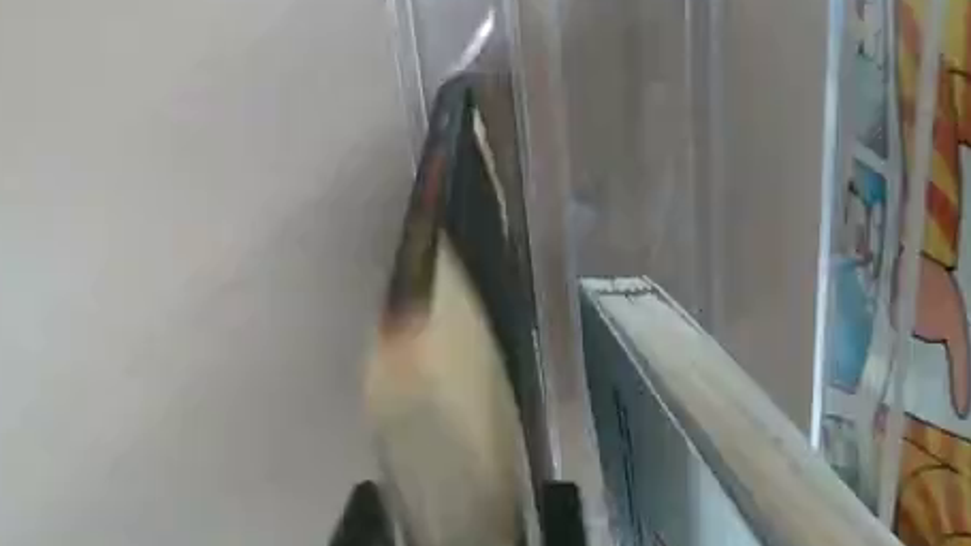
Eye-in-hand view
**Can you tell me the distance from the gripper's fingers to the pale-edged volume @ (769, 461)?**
About 6.1 centimetres from the pale-edged volume @ (769, 461).

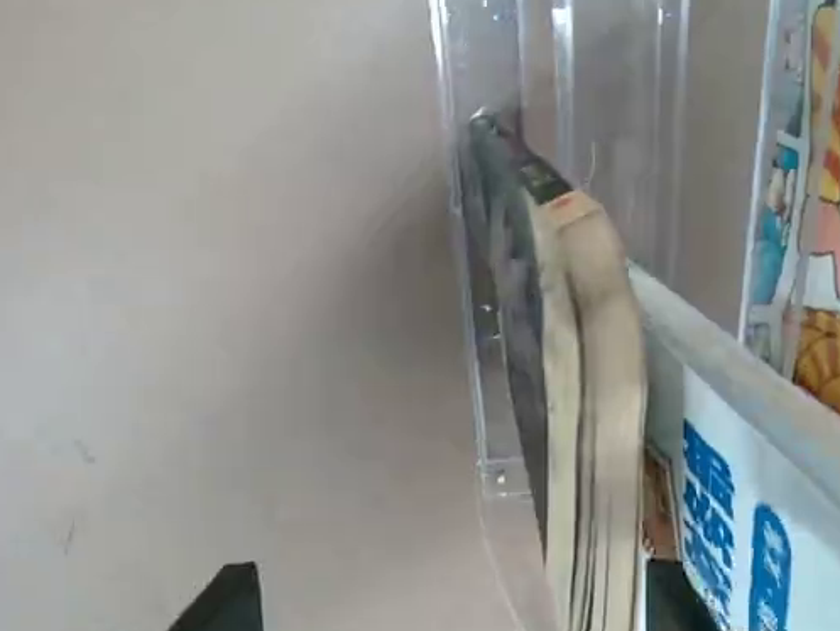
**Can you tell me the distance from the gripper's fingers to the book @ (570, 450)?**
About 4.1 centimetres from the book @ (570, 450).

